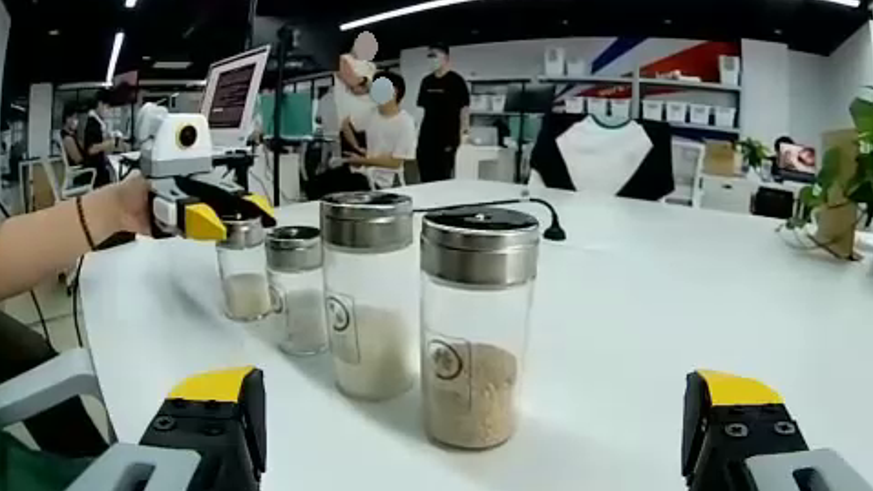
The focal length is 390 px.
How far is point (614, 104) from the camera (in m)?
4.721
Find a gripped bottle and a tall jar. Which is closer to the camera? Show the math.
Gripped bottle: at (241, 267), depth: about 27.4 cm
Tall jar: at (479, 325), depth: about 15.8 cm
Comparison: 15.8 < 27.4
Closer to the camera: tall jar
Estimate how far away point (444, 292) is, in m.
0.157
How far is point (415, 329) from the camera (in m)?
0.220
